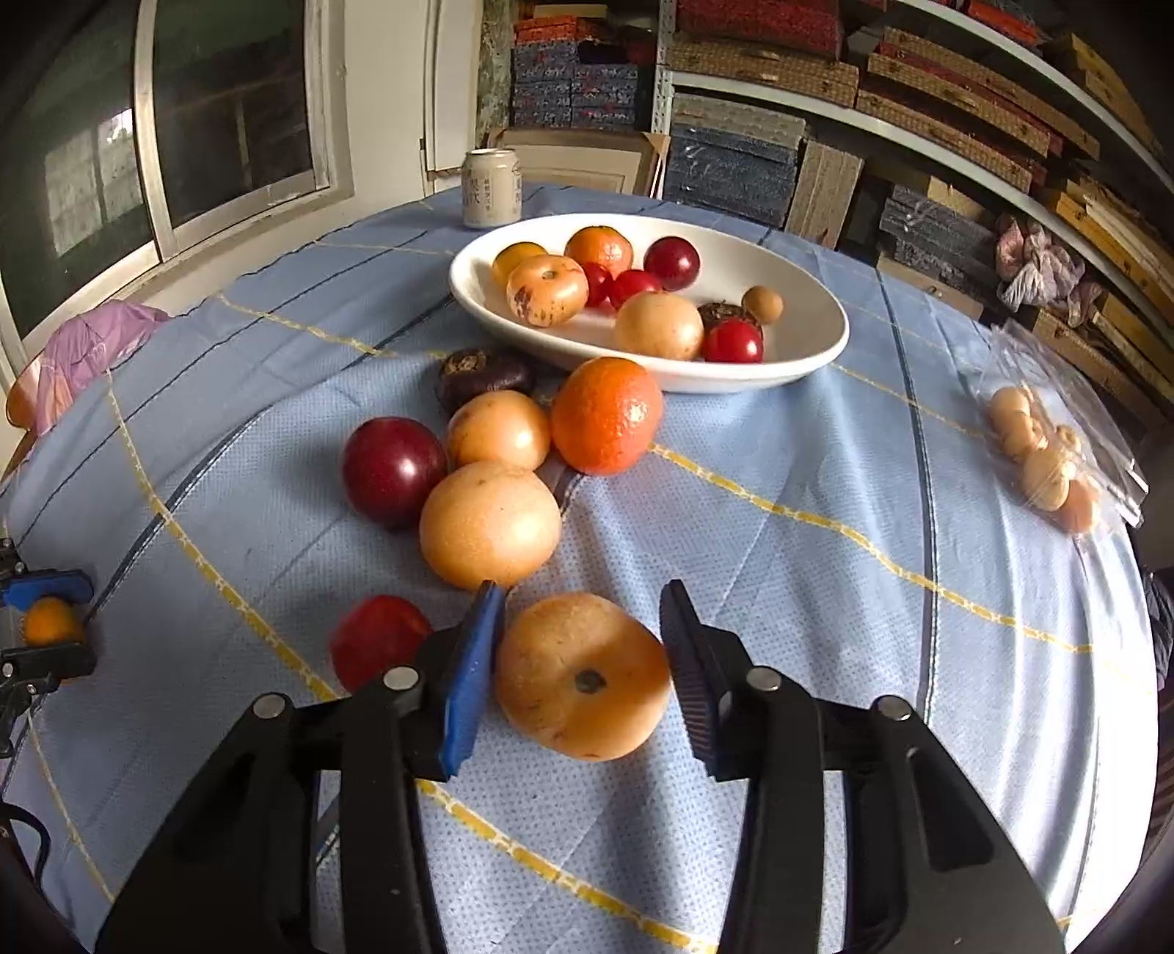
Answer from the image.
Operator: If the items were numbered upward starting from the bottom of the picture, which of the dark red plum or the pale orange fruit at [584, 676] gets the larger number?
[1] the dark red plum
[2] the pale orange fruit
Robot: 1
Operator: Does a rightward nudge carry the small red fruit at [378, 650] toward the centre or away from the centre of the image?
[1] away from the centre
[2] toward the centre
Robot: 2
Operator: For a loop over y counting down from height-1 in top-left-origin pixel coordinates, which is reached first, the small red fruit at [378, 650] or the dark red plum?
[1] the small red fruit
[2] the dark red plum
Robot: 1
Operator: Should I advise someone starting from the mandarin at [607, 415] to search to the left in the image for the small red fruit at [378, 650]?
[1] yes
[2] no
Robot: 1
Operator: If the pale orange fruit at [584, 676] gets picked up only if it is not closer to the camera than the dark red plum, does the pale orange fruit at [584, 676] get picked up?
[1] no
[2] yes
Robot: 1
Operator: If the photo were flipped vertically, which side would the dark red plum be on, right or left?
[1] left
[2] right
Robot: 1
